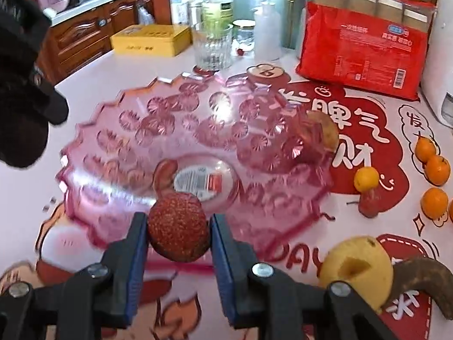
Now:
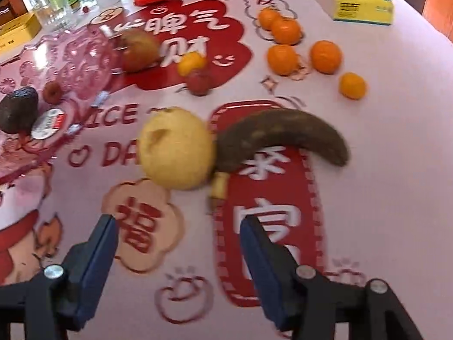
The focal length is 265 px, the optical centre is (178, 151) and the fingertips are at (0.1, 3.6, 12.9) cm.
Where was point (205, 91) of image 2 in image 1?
[374, 215]
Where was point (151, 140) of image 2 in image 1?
[349, 266]
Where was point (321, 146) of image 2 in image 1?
[444, 299]
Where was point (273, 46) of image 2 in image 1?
[432, 188]
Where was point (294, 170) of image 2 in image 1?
[420, 315]
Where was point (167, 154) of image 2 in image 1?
[364, 288]
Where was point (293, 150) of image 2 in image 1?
[424, 297]
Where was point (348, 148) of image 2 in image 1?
out of view
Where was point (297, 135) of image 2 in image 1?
[435, 287]
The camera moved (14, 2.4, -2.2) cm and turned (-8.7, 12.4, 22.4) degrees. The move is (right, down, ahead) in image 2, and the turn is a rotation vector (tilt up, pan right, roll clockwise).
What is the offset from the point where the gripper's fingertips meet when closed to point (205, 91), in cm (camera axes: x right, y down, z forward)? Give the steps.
Same point in image 1: (374, 215)
Lens distortion: too large to triangulate
Depth by eye ≈ 29.8 cm
Right of the camera ≈ 3.1 cm
Down from the camera ≈ -6.9 cm
From the fingertips = (right, down, depth) - fingertips = (3.1, -6.9, 29.8) - (0.1, 3.6, 12.9) = (3.0, -10.5, 16.9) cm
Between the fingers? no
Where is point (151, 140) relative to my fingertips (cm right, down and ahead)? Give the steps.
Same point in image 1: (349, 266)
Lens distortion: too large to triangulate
Depth by eye ≈ 22.1 cm
Right of the camera = (x - centre x) * depth / focal length = (151 - 178) * 22.1 / 265 = -2.3 cm
Down from the camera = (y - centre y) * depth / focal length = (140 - 151) * 22.1 / 265 = -0.9 cm
From the fingertips = (right, down, depth) - fingertips = (-2.3, -0.9, 22.1) - (0.1, 3.6, 12.9) = (-2.4, -4.5, 9.2) cm
Between the fingers? no
